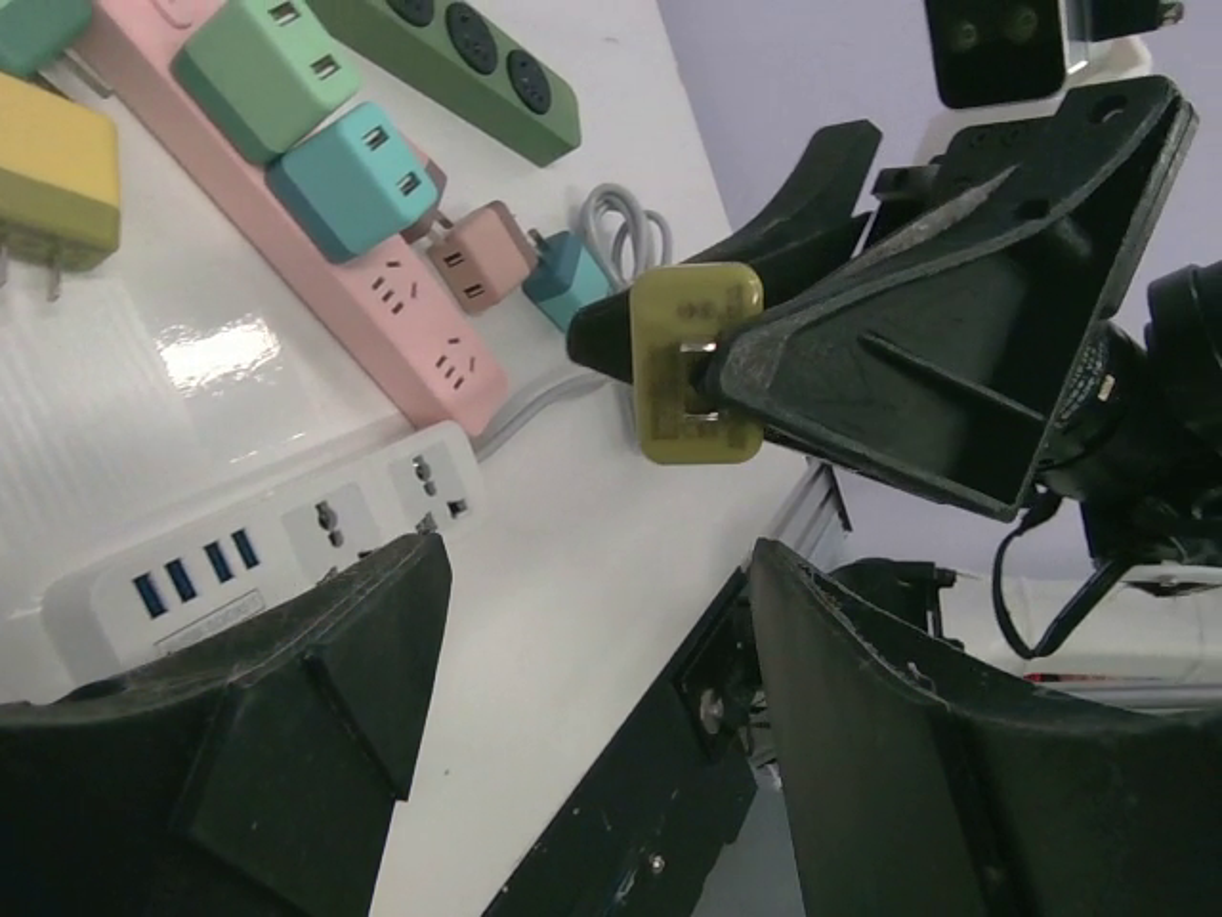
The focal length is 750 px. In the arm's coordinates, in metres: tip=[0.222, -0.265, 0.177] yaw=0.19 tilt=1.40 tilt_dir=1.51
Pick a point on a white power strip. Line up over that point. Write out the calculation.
White power strip: at (121, 612)
Spot straight below the gripper: (178, 622)
Offset right in the image ≈ -0.029 m
Offset up in the image ≈ -0.004 m
Image right, in the arm's axes = (cos(yaw), sin(yaw)) = (cos(0.19), sin(0.19)) = (0.982, 0.189)
Image up, in the arm's axes = (-sin(yaw), cos(yaw)) = (-0.189, 0.982)
Move = offset right · image right + offset up · image up = -0.029 · (0.982, 0.189) + (-0.004) · (-0.189, 0.982) = (-0.028, -0.009) m
Goal = tip + move = (0.222, -0.265) + (-0.028, -0.009) = (0.194, -0.274) m
Distance to move = √((-0.028)² + (-0.009)²) = 0.029 m
Lined up to begin with (within 0.02 m)? 0.029 ≥ 0.02, so no
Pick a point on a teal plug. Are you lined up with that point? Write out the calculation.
Teal plug: at (354, 186)
Spot straight below the gripper: (178, 622)
Offset right in the image ≈ -0.004 m
Offset up in the image ≈ 0.143 m
Image right, in the arm's axes = (cos(yaw), sin(yaw)) = (cos(0.19), sin(0.19)) = (0.982, 0.189)
Image up, in the arm's axes = (-sin(yaw), cos(yaw)) = (-0.189, 0.982)
Move = offset right · image right + offset up · image up = -0.004 · (0.982, 0.189) + 0.143 · (-0.189, 0.982) = (-0.031, 0.140) m
Goal = tip + move = (0.222, -0.265) + (-0.031, 0.140) = (0.191, -0.125) m
Distance to move = √((-0.031)² + 0.140²) = 0.143 m
Lined up (within 0.02 m)? 0.143 ≥ 0.02, so no
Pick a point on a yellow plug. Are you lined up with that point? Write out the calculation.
Yellow plug: at (62, 218)
Spot straight below the gripper: (178, 622)
Offset right in the image ≈ -0.070 m
Offset up in the image ≈ 0.102 m
Image right, in the arm's axes = (cos(yaw), sin(yaw)) = (cos(0.19), sin(0.19)) = (0.982, 0.189)
Image up, in the arm's axes = (-sin(yaw), cos(yaw)) = (-0.189, 0.982)
Move = offset right · image right + offset up · image up = -0.070 · (0.982, 0.189) + 0.102 · (-0.189, 0.982) = (-0.088, 0.087) m
Goal = tip + move = (0.222, -0.265) + (-0.088, 0.087) = (0.134, -0.178) m
Distance to move = √((-0.088)² + 0.087²) = 0.124 m
Lined up (within 0.02 m)? 0.124 ≥ 0.02, so no
